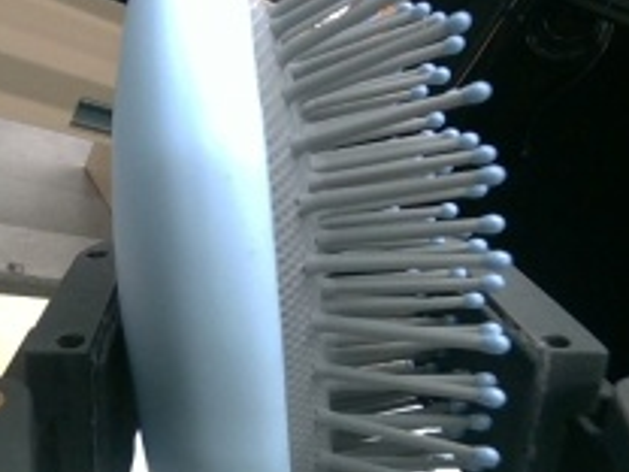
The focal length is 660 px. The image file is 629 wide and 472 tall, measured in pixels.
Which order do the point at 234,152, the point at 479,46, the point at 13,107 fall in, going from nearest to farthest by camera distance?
the point at 234,152, the point at 13,107, the point at 479,46

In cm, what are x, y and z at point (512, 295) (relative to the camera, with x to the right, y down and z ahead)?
(2.6, 0.8, 9.4)

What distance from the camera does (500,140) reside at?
57.81 inches

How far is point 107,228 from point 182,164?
1778 millimetres

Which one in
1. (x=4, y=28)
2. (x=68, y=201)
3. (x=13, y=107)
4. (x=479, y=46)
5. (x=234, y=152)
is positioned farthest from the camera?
(x=68, y=201)

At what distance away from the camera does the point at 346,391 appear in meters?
0.09

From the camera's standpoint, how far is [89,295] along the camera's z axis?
0.288 feet

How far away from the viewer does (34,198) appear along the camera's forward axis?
168.7 cm

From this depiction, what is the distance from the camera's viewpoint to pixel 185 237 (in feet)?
0.23

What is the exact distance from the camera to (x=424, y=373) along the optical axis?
8.6cm

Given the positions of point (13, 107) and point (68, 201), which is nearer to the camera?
point (13, 107)

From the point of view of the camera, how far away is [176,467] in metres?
0.07

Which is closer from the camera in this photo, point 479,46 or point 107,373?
point 107,373

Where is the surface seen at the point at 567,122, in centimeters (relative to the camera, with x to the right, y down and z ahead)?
(48.8, -22.3, 138.4)

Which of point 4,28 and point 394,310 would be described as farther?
point 4,28

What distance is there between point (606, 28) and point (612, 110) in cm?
15.6

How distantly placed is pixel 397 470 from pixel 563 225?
1368 mm

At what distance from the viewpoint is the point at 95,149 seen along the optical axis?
1984 millimetres

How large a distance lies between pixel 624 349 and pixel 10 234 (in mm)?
1304

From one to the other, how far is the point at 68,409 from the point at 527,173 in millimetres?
1438

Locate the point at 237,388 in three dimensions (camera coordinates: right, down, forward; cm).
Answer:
(-0.8, 1.6, 7.0)

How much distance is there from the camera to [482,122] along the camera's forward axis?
145.4 cm

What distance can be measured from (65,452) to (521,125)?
4.819ft
